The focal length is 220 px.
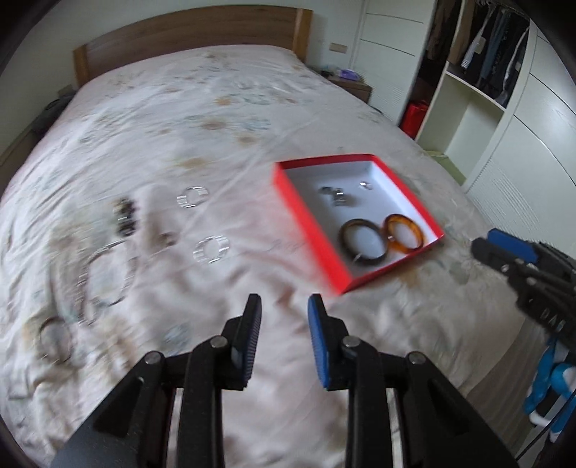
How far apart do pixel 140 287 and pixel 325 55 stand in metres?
2.12

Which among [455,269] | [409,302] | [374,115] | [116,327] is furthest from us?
[374,115]

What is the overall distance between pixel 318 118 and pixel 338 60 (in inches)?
65.78

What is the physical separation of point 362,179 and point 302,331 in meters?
0.29

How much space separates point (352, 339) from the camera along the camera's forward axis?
0.08m

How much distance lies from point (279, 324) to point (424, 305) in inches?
7.41

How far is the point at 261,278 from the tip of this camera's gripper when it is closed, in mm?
115

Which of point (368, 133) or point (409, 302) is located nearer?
point (409, 302)

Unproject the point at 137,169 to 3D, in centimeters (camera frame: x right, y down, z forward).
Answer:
(-27.8, -13.8, 33.4)

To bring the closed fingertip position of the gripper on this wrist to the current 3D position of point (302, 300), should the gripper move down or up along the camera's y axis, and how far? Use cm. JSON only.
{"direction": "down", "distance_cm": 2.8}

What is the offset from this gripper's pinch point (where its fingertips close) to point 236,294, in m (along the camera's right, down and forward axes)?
(-0.052, 0.021, 0.100)

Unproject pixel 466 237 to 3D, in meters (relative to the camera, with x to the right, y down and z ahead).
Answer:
(0.348, -0.010, 0.320)

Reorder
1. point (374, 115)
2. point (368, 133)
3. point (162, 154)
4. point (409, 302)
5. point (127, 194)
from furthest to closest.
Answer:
point (374, 115), point (368, 133), point (162, 154), point (127, 194), point (409, 302)

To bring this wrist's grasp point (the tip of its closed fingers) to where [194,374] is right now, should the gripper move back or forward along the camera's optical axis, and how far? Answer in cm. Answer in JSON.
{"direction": "back", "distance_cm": 7.2}

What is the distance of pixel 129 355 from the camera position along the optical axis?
0.538 feet

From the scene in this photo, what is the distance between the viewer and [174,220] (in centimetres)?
28.7

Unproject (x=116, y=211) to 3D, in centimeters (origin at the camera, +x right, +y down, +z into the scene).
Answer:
(-27.3, -5.0, 27.9)

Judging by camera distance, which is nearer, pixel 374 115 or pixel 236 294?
pixel 236 294

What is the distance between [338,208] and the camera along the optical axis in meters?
0.32

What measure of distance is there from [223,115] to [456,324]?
2.099 feet

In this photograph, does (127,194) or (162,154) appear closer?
(127,194)

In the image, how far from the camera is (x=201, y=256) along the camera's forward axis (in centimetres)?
25.8

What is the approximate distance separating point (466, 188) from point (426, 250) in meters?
1.13

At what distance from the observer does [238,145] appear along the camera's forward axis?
1.272 feet

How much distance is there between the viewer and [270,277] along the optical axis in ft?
0.80

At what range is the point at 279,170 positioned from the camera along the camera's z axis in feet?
0.98

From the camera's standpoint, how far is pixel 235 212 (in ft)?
0.99
